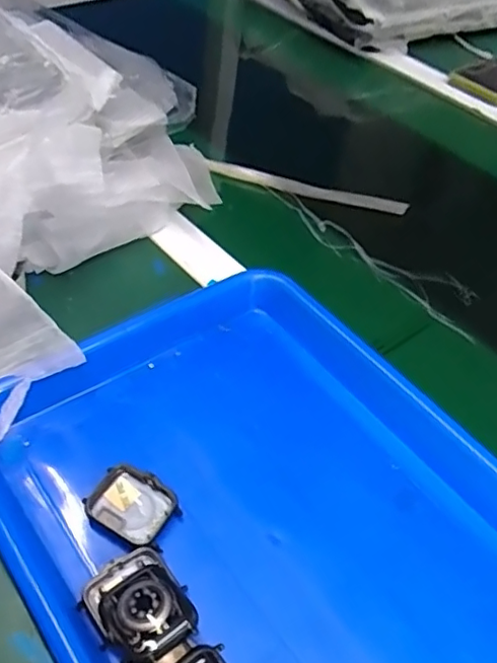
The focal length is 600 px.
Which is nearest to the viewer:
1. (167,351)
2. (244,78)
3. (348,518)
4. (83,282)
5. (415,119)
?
(348,518)

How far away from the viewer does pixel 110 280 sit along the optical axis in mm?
461

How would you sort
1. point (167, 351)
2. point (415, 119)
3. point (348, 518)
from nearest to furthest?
1. point (348, 518)
2. point (167, 351)
3. point (415, 119)

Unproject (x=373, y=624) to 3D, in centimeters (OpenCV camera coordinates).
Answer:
(6.4, 15.1, 29.8)

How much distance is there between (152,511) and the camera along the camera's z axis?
0.320 metres

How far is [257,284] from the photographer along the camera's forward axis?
426 mm

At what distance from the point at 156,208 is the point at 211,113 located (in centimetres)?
57.2

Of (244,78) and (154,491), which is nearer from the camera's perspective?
(154,491)

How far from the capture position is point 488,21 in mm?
834

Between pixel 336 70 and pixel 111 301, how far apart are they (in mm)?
543

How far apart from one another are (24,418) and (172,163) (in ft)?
0.764

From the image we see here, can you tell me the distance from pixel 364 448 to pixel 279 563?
96 millimetres

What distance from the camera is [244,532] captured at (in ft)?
1.053

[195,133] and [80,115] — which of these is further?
[195,133]

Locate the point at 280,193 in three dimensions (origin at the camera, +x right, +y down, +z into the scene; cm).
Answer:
(2.8, -12.6, 56.8)

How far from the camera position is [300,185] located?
1.815 feet

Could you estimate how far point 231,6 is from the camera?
894mm

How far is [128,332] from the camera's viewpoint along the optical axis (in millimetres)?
380

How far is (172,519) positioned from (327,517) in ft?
0.291

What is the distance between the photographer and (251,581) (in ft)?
0.991

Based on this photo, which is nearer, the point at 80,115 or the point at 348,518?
the point at 348,518

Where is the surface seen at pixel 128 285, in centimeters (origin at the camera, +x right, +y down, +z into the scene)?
(-9.4, -3.5, 46.4)

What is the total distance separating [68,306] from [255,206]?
0.995 feet
